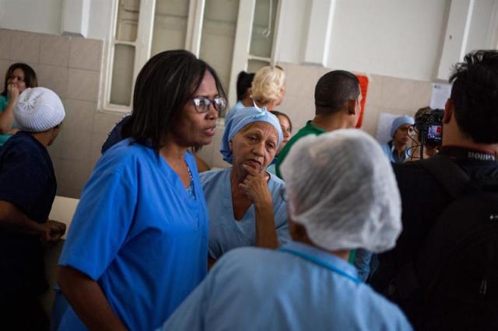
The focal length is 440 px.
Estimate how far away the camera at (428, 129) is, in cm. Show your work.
Edges: (428, 107), (428, 145)
True size ≈ 16.3 cm
Size in pixels = 145 - 107 = 38 px
Depth = focal length × true size / size in pixels = 440 × 16.3 / 38 = 188.7 cm
